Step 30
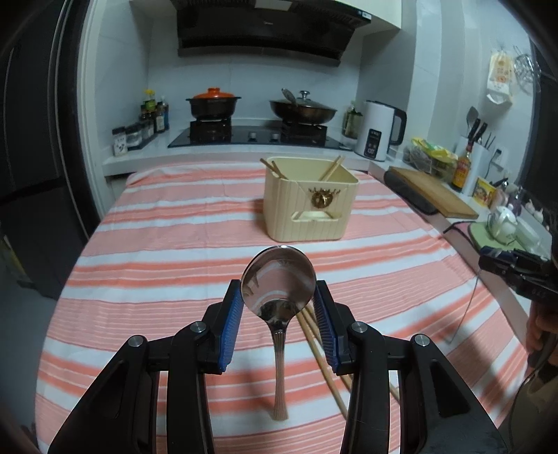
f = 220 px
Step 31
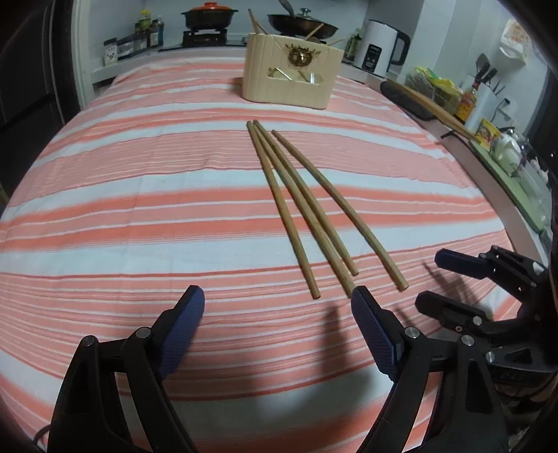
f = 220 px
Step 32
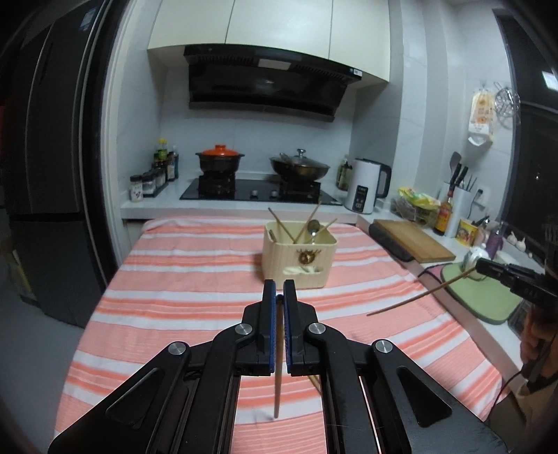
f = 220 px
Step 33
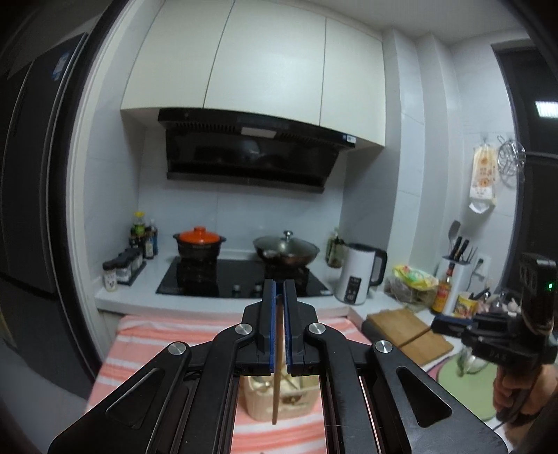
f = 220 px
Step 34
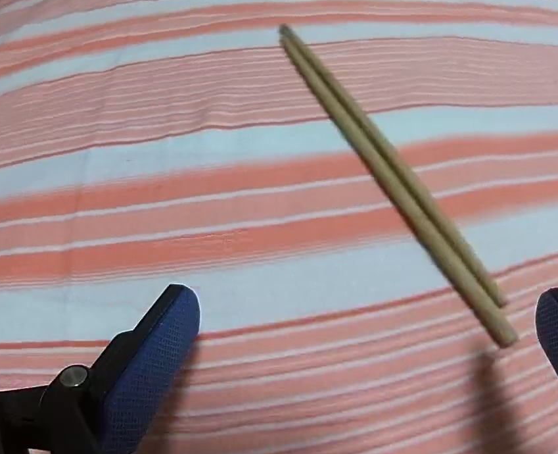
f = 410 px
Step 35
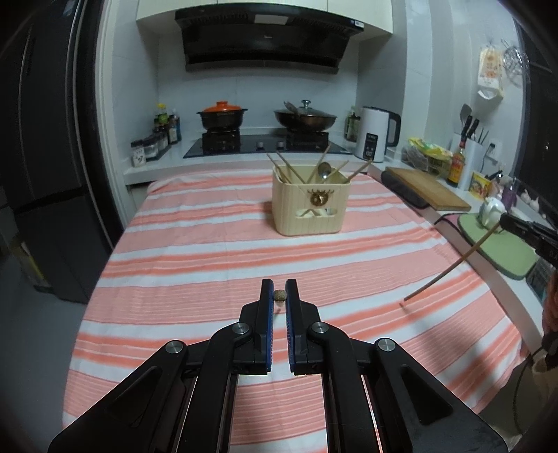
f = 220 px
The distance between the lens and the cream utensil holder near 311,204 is 45 cm.
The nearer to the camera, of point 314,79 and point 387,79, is point 387,79.
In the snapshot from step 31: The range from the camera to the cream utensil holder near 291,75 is 29 cm.
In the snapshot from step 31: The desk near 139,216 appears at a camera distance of 15 cm.
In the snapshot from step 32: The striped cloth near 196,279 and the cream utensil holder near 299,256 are 26 cm apart.
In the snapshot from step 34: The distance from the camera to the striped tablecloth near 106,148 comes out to 20 cm.
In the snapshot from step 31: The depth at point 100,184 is 16 cm.
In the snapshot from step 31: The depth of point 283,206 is 18 cm.
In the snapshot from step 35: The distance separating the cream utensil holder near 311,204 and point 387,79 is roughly 101 cm.
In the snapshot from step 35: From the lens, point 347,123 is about 126 cm away.
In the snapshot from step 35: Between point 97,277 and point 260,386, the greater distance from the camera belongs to point 97,277.
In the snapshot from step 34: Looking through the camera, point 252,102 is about 22 cm away.
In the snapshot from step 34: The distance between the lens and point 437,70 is 23 cm.
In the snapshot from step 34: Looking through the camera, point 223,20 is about 28 cm away.
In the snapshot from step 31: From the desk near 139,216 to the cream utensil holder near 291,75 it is 31 cm.
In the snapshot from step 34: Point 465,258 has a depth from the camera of 15 cm.
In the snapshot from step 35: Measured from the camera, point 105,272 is 35 cm away.
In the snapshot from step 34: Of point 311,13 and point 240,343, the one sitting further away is point 311,13.
